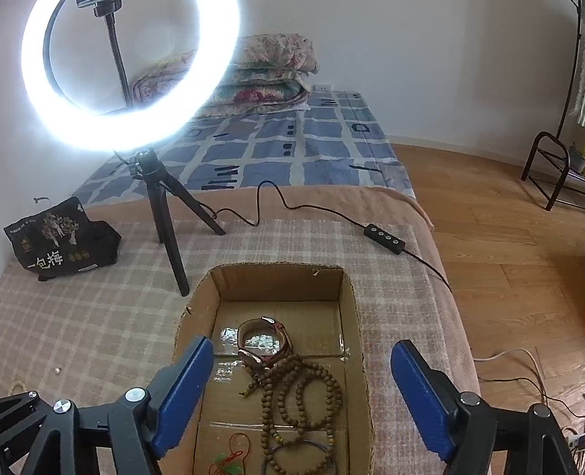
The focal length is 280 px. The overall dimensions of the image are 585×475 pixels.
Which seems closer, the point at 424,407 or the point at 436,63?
the point at 424,407

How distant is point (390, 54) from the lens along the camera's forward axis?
1.188 m

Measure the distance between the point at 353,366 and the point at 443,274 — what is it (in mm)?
240

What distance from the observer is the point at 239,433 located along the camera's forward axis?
22.2cm

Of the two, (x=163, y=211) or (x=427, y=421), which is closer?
(x=427, y=421)

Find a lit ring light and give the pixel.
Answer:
(130, 54)

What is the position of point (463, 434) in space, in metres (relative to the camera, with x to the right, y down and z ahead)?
(0.051, 0.057, 0.056)

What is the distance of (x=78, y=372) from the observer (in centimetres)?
26.7

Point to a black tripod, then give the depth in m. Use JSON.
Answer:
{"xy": [161, 213], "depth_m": 0.339}

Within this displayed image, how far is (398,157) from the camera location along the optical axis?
4.614ft

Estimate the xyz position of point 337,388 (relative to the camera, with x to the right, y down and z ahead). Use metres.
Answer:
(0.045, 0.153, 0.252)

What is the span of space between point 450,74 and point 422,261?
143.6cm

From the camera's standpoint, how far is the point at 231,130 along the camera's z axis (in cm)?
90.5

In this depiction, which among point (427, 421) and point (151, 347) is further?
point (151, 347)

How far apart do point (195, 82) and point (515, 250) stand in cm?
117.3

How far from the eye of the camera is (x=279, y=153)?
28.57 inches

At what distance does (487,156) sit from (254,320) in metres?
1.889

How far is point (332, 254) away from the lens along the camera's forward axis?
41.1 cm

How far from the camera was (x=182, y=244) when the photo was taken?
17.67 inches
